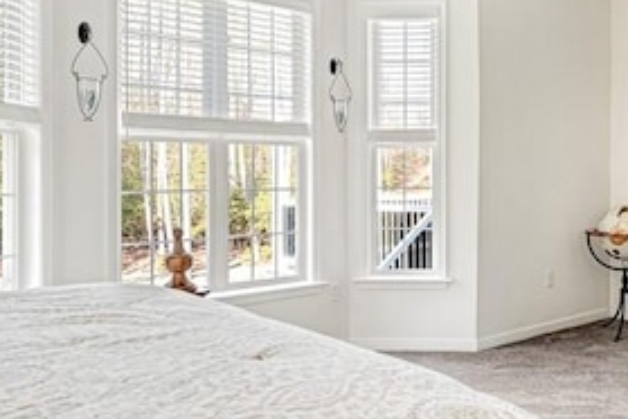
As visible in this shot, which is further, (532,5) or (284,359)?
(532,5)

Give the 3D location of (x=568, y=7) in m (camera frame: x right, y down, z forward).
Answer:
(1.87, -1.49, 4.79)

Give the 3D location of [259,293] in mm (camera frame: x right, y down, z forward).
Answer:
(-286, 488, 4253)

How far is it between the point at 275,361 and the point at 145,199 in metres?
2.97

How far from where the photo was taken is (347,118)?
4.53 metres

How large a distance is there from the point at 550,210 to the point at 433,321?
1179mm

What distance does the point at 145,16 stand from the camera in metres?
3.94

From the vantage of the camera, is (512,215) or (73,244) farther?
(512,215)

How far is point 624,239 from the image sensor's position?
178 inches

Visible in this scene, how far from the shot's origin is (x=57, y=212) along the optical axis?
12.1 ft

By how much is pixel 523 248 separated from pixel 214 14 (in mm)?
2496

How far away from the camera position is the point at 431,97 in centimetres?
449

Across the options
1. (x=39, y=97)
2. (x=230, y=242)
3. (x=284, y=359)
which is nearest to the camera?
(x=284, y=359)

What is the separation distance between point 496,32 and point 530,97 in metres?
0.53

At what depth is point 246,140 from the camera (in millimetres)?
4287

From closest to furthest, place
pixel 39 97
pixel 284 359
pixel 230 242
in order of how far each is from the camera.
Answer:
pixel 284 359
pixel 39 97
pixel 230 242

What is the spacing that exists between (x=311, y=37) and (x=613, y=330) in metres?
2.93

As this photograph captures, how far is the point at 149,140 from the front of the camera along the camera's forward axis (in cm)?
402

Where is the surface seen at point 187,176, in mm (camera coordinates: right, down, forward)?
(-684, -196, 4154)

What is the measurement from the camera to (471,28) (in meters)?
4.35

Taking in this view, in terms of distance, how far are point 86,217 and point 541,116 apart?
2933mm

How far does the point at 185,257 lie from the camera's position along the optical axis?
8.63 ft

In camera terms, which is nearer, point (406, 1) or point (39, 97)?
point (39, 97)
